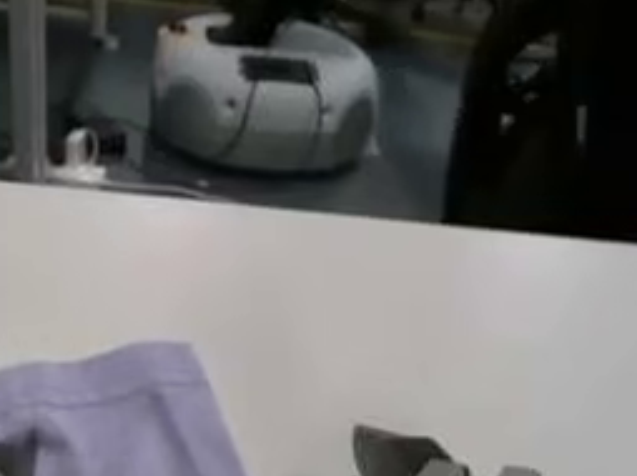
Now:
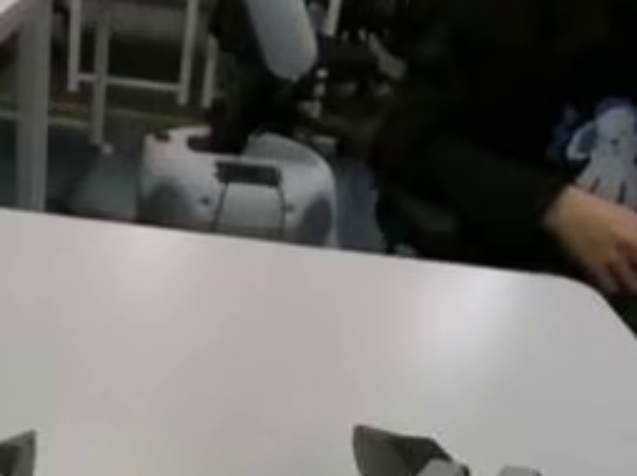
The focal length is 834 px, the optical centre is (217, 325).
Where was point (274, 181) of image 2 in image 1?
[310, 78]
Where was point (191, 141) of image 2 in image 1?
[210, 32]
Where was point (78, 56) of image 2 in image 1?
out of view
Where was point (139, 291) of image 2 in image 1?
[248, 357]
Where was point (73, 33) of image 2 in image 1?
out of view
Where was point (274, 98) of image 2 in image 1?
out of view
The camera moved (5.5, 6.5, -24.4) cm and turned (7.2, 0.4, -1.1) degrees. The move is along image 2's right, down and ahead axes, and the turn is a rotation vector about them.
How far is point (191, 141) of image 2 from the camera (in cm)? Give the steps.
In image 1: (210, 32)
Lens distortion: small
With the camera's turn undone = (210, 32) rotated by (-7.2, -0.4, 1.1) degrees = (209, 145)
Disparity in x = 209 − 191 = 18 px
Pixels from centre = 209 − 217 = -8 px
Depth = (focal length × move right − pixels from centre × move ahead) ÷ disparity = (834 × 5.5 − (-8) × (-24.4)) ÷ 18 = (4587 − 195.2) ÷ 18 = 4391.8 ÷ 18 = 244.0 cm
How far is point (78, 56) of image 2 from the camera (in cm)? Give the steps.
In image 1: out of view, so can't triangulate
Estimated depth ≈ 394.9 cm
